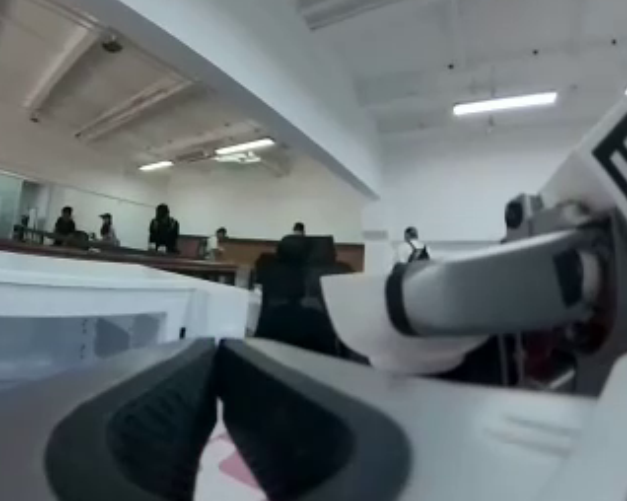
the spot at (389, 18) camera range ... 2.70 meters.
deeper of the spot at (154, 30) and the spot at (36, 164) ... The spot at (36, 164).
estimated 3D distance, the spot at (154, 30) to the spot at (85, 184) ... 5.17 meters.
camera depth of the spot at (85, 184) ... 4.65 meters.
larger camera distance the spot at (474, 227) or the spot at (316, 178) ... The spot at (316, 178).
